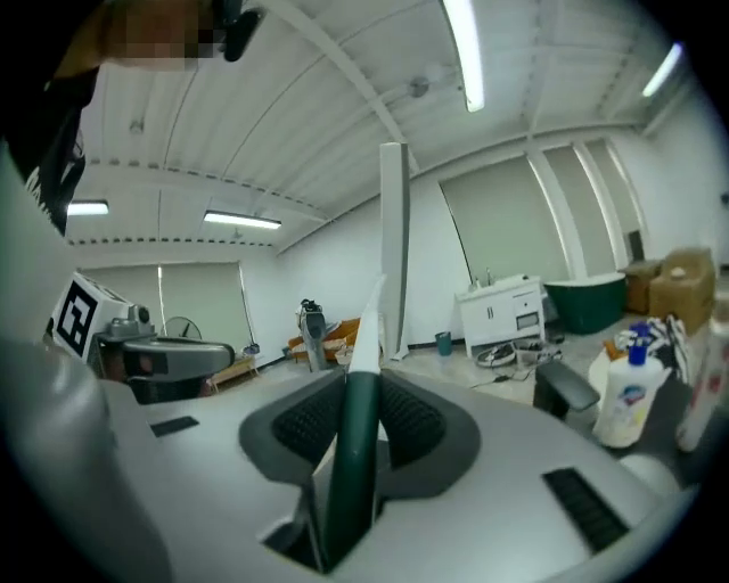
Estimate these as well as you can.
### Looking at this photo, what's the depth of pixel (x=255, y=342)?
About 3.38 meters.

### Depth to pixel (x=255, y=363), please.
About 3.23 meters.

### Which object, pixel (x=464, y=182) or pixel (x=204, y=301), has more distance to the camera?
Pixel (x=204, y=301).

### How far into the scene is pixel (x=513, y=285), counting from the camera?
About 1.59 meters.

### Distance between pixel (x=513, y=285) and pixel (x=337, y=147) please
About 2.61 meters.

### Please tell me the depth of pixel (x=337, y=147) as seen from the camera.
About 1.73 meters.

